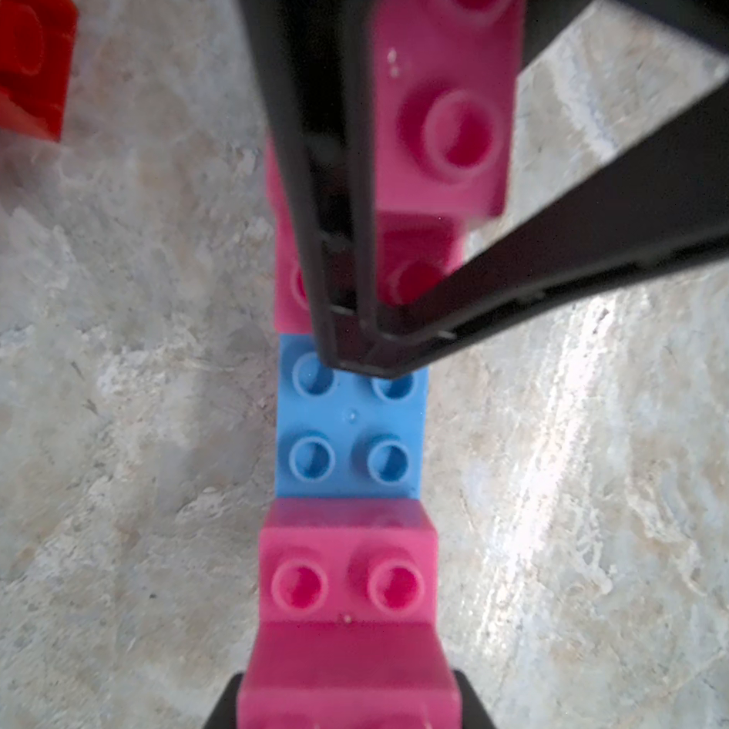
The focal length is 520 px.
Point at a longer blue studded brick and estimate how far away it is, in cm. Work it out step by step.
Pixel: (351, 423)
Endpoints: (277, 415), (423, 420)
Size in pixels = √((423 − 277)² + (420 − 415)²) = 146 px
Actual size ≈ 3.0 cm
Depth = focal length × actual size / size in pixels = 520 × 3.0 / 146 = 10.7 cm
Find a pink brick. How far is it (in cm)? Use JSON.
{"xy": [351, 700], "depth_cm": 7.3}
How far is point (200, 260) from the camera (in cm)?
14.0
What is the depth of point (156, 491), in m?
0.146
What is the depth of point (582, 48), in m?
0.140
